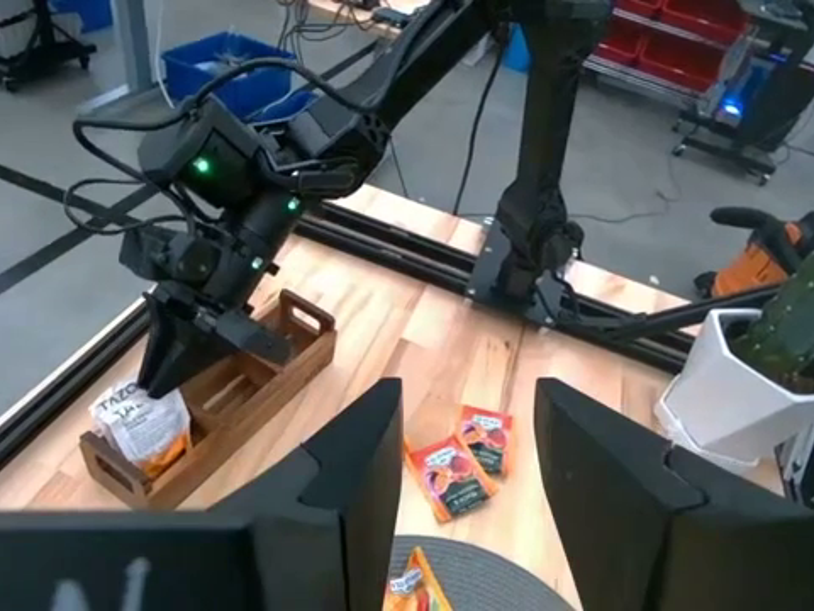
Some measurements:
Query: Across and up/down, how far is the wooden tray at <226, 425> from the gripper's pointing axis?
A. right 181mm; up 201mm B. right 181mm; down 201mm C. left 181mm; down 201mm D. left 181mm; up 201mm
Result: C.
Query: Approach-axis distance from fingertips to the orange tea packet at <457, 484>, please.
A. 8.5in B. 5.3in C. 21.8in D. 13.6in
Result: D.
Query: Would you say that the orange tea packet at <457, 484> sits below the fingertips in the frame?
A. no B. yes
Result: B.
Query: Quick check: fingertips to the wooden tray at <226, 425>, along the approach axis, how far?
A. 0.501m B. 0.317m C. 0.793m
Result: B.
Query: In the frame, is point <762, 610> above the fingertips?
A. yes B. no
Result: B.
